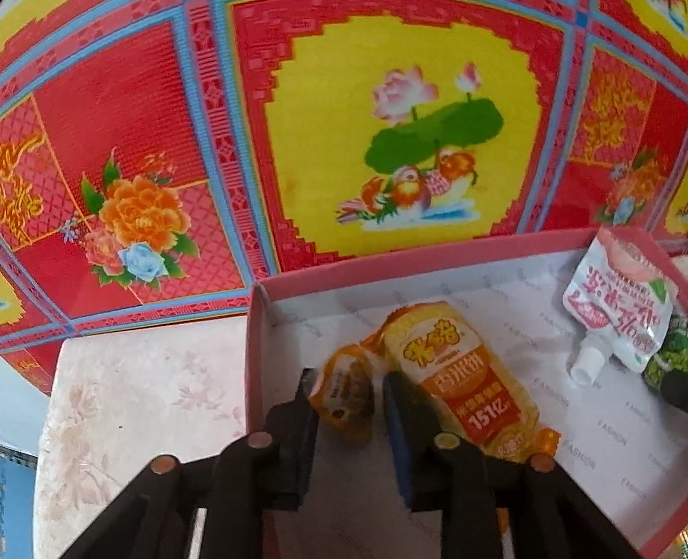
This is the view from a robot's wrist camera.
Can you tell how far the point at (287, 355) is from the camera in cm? It's roughly 14 centimeters from the lens.
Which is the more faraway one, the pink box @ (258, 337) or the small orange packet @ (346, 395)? The pink box sits farther back.
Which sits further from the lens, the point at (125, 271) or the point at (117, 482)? The point at (125, 271), I'd say.
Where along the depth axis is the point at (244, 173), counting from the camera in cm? Depth: 11 centimeters.
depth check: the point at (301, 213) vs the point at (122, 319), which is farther The point at (122, 319) is the more distant one.
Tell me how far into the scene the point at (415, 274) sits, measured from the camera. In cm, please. Depth: 15 centimeters.
